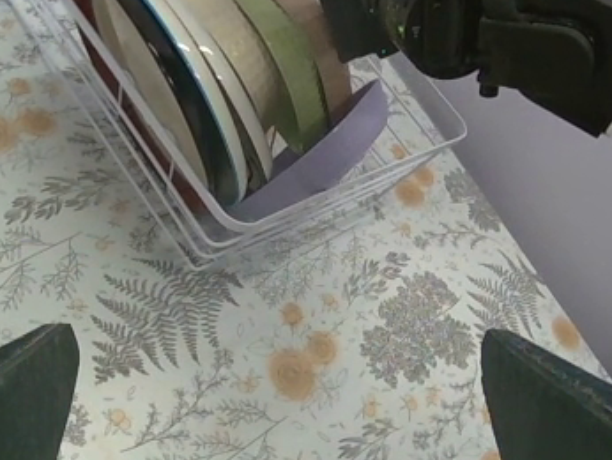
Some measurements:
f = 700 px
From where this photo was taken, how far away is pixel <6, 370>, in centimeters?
11.1 cm
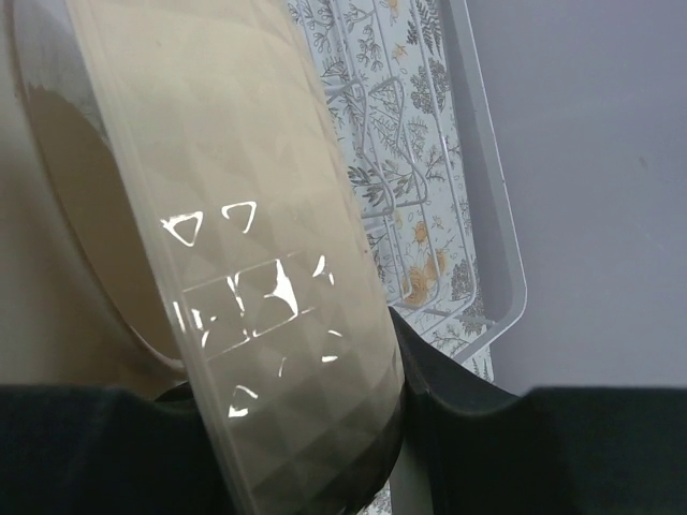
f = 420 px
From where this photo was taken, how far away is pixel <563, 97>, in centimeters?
40.1 cm
